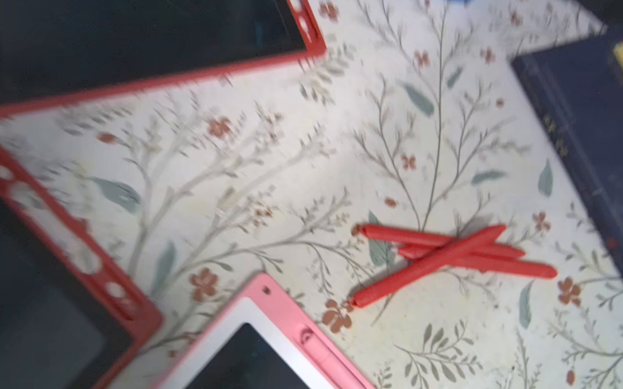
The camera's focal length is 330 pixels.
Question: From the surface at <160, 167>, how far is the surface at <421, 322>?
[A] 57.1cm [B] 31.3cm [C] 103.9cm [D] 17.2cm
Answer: [D] 17.2cm

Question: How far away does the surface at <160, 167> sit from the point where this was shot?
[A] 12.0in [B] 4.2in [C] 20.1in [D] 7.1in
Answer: [D] 7.1in

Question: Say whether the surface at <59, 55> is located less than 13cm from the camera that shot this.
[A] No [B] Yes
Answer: [A] No

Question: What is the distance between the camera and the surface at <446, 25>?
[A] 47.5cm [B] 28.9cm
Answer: [B] 28.9cm

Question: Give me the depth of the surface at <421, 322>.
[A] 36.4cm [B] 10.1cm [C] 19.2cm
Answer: [C] 19.2cm

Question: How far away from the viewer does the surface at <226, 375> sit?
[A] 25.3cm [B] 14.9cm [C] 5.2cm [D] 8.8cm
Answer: [B] 14.9cm

